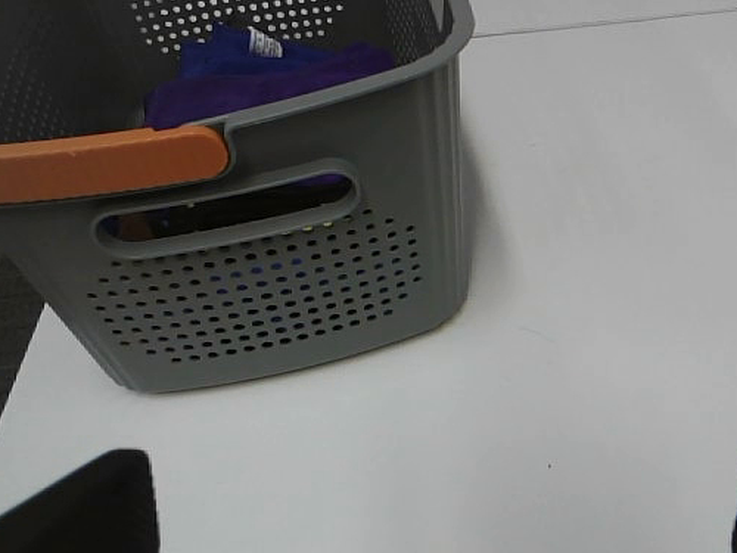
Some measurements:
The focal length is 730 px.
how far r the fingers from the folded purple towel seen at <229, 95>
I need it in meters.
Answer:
0.448 m.
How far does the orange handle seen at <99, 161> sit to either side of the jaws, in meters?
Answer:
Left by 0.135 m.
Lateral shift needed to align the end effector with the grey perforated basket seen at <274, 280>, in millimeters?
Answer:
Left by 86 mm.
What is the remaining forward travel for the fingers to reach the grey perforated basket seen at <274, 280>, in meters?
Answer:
0.254 m.
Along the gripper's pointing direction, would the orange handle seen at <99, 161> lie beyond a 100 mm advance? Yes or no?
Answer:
Yes.
